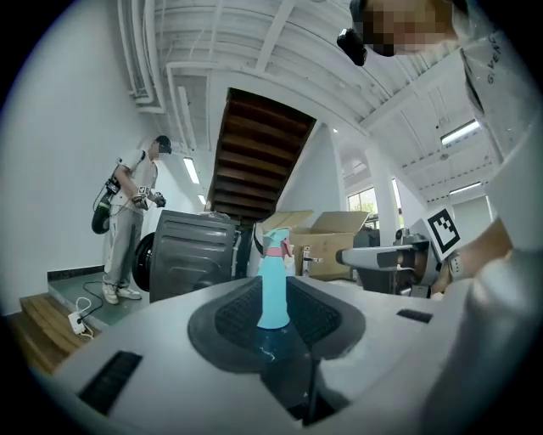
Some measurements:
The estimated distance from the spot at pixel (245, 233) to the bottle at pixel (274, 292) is 201 centimetres.
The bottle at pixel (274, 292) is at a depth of 21 centimetres.
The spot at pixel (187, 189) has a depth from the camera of 359 centimetres.
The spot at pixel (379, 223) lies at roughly 146 centimetres from the camera.
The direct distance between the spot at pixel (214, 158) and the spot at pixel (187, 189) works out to 188 centimetres.
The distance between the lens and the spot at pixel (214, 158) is 250 centimetres.
